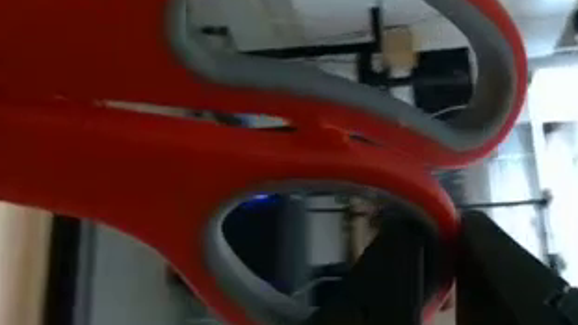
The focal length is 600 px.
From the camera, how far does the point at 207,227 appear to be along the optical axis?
0.11 metres

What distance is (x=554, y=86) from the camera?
165.68 inches

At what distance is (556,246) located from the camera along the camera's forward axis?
408.1 centimetres

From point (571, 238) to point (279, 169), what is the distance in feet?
14.61

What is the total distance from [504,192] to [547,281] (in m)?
4.54

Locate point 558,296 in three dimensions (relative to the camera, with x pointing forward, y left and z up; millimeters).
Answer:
(70, -32, -16)

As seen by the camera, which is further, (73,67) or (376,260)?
(73,67)

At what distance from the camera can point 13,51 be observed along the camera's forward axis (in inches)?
4.08

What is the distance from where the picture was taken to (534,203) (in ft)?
13.81

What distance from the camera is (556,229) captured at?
4101 mm

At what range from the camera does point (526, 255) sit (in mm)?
81

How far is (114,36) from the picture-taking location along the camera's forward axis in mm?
102

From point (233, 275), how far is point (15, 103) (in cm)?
4.6

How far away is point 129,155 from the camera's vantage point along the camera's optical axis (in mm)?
105

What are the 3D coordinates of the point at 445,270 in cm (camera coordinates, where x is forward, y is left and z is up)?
(8.9, -2.4, -1.6)

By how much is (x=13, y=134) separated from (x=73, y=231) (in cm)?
26.9

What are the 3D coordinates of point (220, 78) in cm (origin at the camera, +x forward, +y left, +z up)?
(10.2, 1.1, 1.4)

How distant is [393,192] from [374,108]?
1.5 centimetres

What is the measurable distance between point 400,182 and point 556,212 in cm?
445.6

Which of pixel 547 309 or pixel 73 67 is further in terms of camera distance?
pixel 73 67
